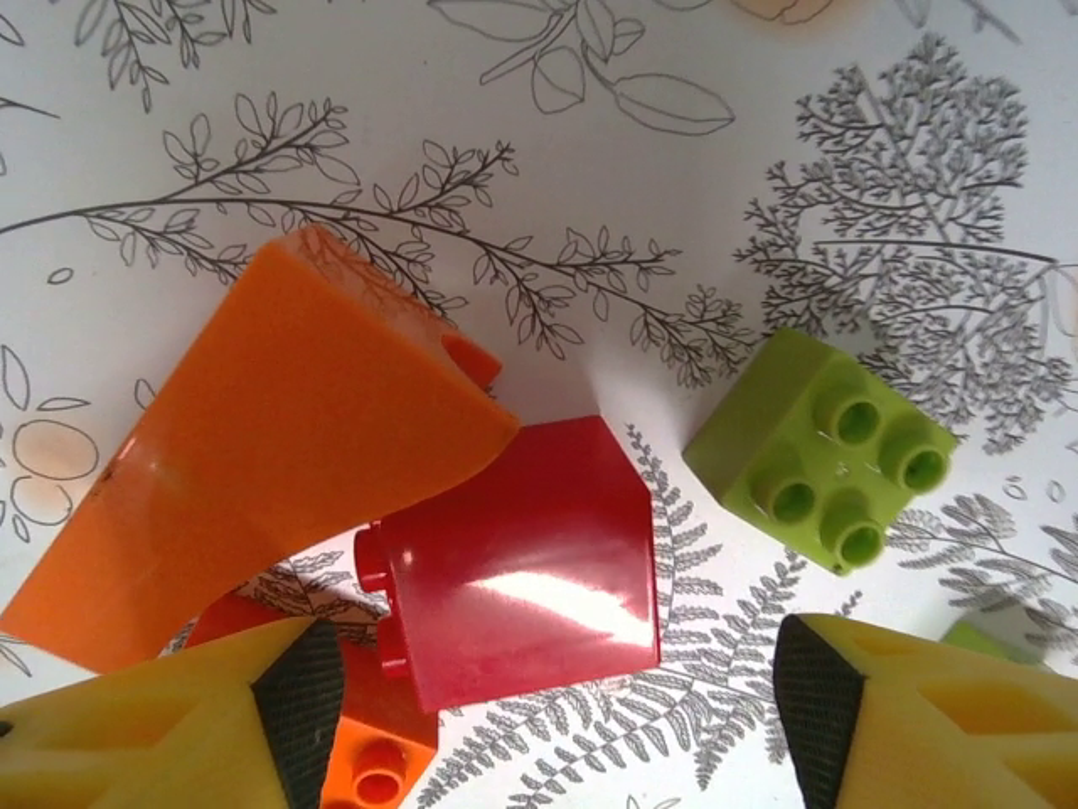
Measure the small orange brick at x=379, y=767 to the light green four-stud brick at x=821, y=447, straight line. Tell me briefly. I get 0.092m.
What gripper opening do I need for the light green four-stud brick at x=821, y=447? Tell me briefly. Close to 0.036m.
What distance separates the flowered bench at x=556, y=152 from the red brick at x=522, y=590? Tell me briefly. ~0.068m
